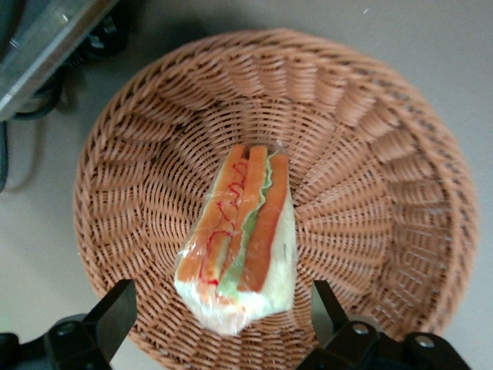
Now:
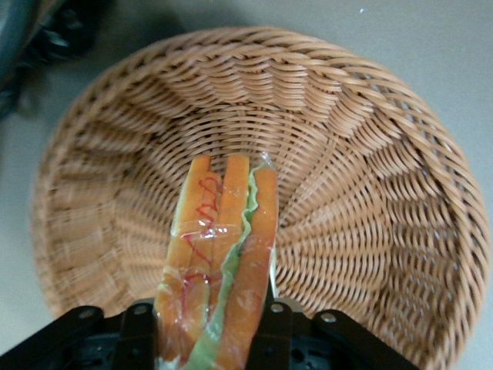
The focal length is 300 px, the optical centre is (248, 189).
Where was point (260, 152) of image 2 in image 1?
[275, 140]
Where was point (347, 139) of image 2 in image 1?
[352, 127]
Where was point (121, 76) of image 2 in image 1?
[155, 74]
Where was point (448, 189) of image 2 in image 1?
[441, 170]
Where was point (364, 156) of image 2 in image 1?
[368, 142]
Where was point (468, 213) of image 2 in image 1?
[459, 191]
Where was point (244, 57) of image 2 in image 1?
[261, 56]
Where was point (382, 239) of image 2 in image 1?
[384, 218]
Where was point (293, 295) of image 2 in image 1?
[304, 269]
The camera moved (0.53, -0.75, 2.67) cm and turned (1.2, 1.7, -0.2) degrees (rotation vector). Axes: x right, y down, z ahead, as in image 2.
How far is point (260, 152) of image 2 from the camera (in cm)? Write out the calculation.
Same point in image 1: (275, 140)
Lens distortion: small
With the camera's turn undone = (275, 140) rotated by (-1.2, -1.7, 0.2) degrees = (266, 147)
Shift in x = 266 - 260 = 6 px, too small to triangulate
Estimated depth ~ 20.8 cm
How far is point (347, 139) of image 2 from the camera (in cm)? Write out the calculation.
Same point in image 1: (352, 127)
Lens distortion: small
With the camera's turn undone = (352, 127) rotated by (-1.2, -1.7, 0.2) degrees = (342, 134)
Shift in x = 342 - 347 = -5 px, too small to triangulate
Estimated depth ~ 20.2 cm
